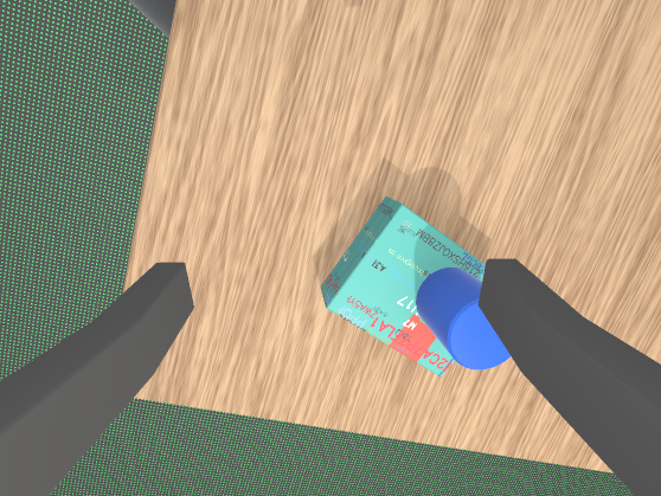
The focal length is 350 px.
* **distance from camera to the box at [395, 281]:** 0.245 m
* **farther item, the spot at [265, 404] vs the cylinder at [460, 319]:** the spot at [265, 404]
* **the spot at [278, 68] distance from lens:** 0.235 m
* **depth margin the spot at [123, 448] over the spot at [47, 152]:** 0.301 m
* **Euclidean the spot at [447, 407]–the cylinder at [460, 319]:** 0.176 m
